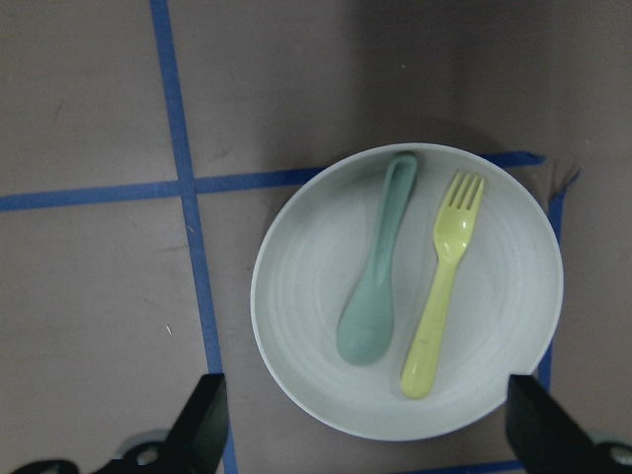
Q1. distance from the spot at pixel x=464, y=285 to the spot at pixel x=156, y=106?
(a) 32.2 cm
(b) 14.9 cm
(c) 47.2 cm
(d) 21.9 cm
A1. d

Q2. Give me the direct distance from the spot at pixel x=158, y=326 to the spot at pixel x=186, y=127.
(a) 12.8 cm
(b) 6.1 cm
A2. a

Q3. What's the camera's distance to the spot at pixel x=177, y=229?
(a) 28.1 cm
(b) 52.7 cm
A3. a

